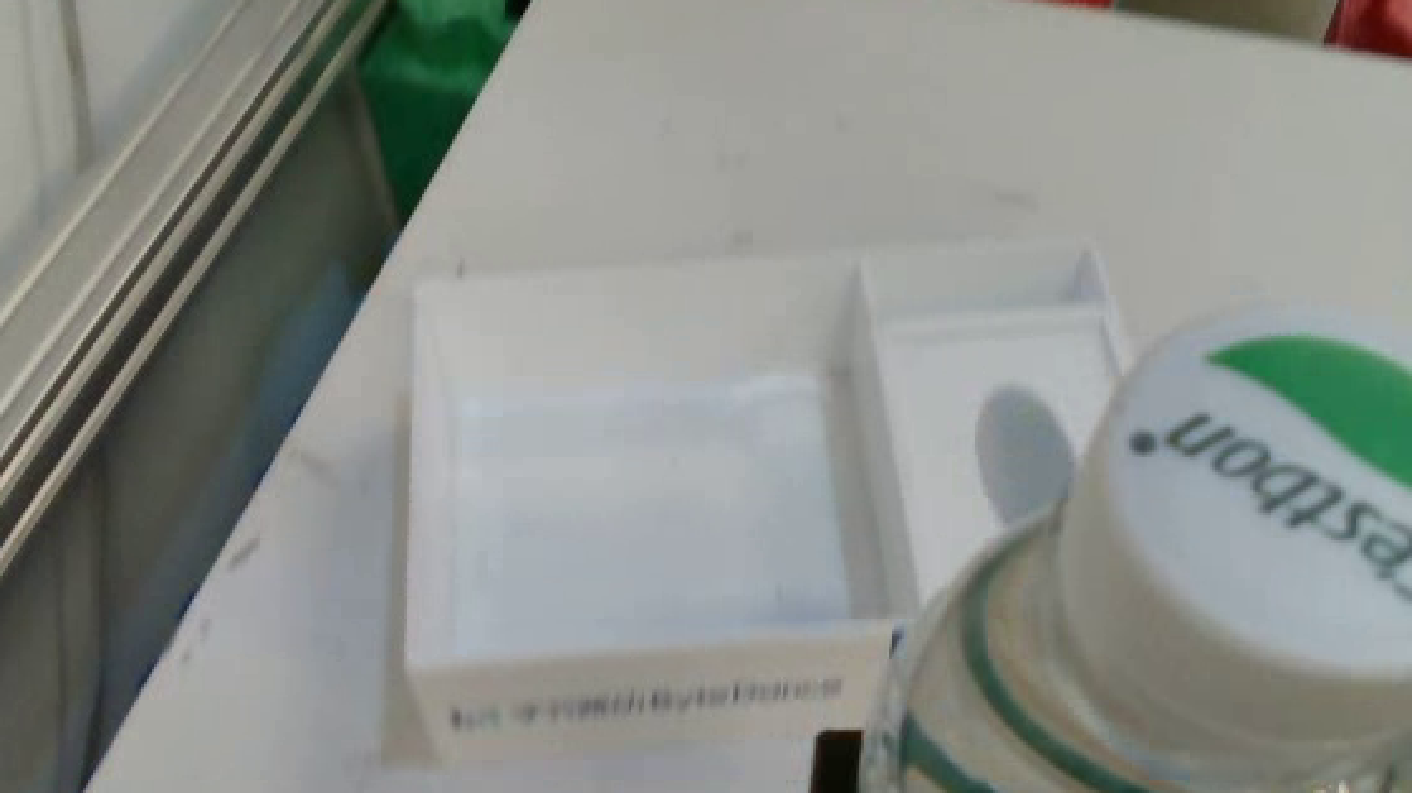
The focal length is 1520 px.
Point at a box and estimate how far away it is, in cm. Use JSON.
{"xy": [698, 476], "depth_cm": 70.0}
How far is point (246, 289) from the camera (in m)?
1.08
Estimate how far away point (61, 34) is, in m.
0.82
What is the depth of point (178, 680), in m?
0.64
